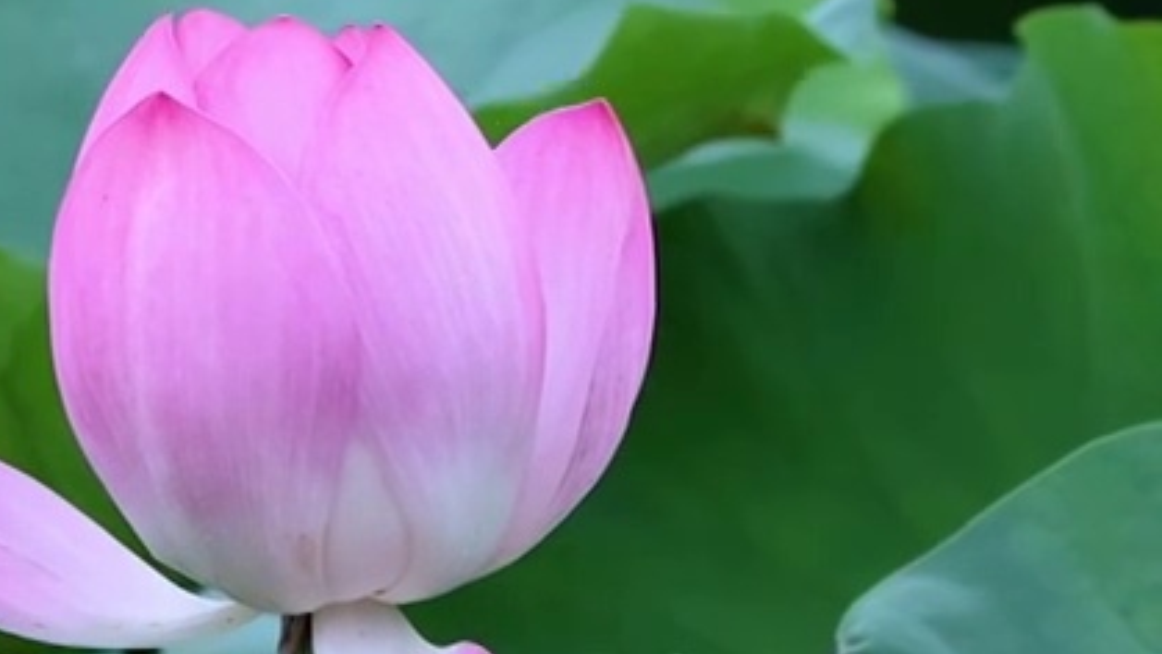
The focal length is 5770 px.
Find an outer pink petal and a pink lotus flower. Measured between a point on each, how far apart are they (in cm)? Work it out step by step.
Outer pink petal: pixel (431, 311), depth ≈ 105.4 cm
Pink lotus flower: pixel (298, 378), depth ≈ 104.7 cm
Gap across the image ≈ 2.8 cm
Depth gap = 105.4 - 104.7 = 0.7 cm
Distance = sqrt(gap across the image^2 + depth gap^2) = sqrt(2.8^2 + 0.7^2) = 2.9 cm
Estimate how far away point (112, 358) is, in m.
1.065
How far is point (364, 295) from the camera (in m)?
1.050
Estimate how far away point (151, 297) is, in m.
1.058
